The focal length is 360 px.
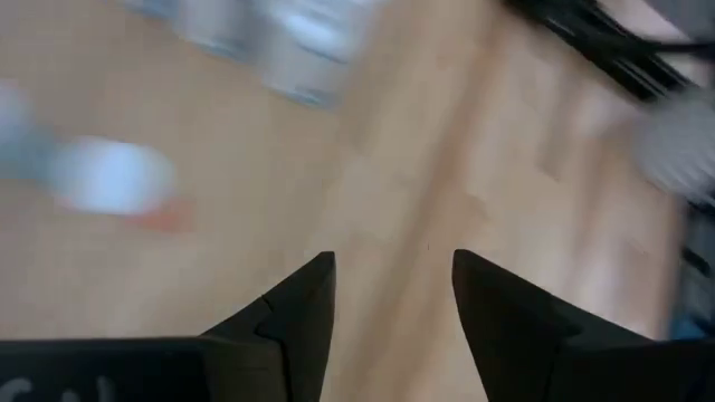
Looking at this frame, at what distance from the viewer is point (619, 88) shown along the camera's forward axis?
0.53 m

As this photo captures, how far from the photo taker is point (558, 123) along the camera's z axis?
0.48 metres

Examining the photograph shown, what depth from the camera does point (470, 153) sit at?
426mm

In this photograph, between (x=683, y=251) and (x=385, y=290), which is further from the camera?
(x=683, y=251)

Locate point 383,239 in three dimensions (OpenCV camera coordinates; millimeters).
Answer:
(23, 35, 372)

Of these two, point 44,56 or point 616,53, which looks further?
point 616,53

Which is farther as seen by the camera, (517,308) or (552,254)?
(552,254)

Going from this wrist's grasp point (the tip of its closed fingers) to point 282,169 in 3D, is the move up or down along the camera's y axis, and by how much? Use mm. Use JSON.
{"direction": "up", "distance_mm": 54}

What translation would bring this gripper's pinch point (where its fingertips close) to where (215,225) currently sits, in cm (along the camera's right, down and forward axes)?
(-14.1, -0.1, 21.4)

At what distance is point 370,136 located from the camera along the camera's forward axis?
15.26 inches

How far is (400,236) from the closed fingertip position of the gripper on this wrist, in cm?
27.2

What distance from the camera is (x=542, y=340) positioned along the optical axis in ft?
0.20

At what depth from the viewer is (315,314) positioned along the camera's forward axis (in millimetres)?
78

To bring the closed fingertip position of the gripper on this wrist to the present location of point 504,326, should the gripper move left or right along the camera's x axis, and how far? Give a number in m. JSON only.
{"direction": "right", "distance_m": 0.020}

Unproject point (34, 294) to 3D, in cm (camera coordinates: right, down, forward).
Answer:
(-24.9, 6.8, 27.3)

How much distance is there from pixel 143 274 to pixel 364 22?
34.2 cm

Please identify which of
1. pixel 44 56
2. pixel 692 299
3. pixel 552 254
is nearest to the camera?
pixel 44 56

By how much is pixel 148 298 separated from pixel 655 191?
2.139 ft

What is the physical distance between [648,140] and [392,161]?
0.42 metres

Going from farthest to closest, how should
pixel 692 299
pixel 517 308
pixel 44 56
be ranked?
pixel 692 299
pixel 44 56
pixel 517 308

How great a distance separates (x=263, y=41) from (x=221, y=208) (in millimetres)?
176

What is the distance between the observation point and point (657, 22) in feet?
1.80

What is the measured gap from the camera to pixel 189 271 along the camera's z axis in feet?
1.02

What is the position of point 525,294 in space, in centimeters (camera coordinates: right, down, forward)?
(3.4, 1.9, 7.5)

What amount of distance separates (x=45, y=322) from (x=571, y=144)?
23.18 inches

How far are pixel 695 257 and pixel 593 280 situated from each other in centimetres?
20.7

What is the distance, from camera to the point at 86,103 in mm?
306
